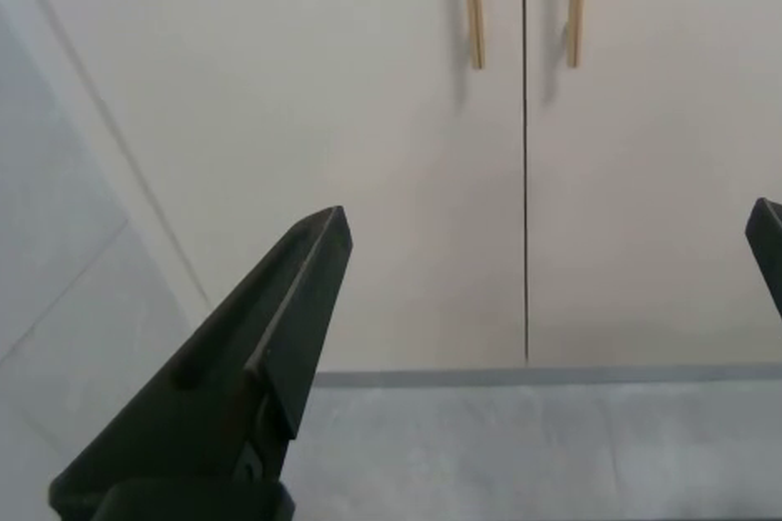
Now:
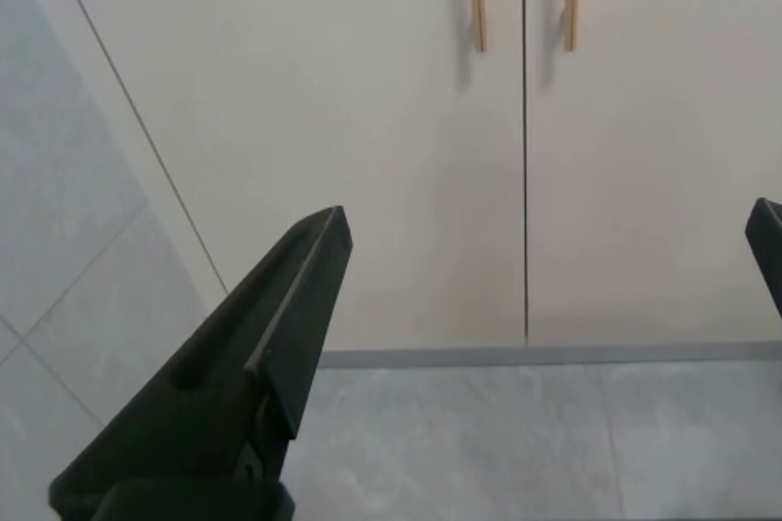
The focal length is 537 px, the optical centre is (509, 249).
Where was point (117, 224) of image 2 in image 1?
[94, 247]
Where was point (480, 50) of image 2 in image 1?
[478, 67]
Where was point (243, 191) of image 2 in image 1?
[228, 210]
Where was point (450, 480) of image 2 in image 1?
[447, 506]
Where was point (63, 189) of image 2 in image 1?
[34, 212]
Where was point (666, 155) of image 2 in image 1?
[675, 173]
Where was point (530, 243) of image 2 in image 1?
[531, 263]
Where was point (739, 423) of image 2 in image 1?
[747, 447]
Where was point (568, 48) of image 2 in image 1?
[571, 64]
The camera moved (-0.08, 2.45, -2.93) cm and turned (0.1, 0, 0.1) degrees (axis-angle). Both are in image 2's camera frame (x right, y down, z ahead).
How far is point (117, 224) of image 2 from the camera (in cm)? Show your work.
Same point in image 1: (94, 247)
Lens distortion: too large to triangulate
Depth ≈ 53.1 cm
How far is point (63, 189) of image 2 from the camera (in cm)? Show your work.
Same point in image 1: (34, 212)
Lens distortion: too large to triangulate
Depth ≈ 47.2 cm
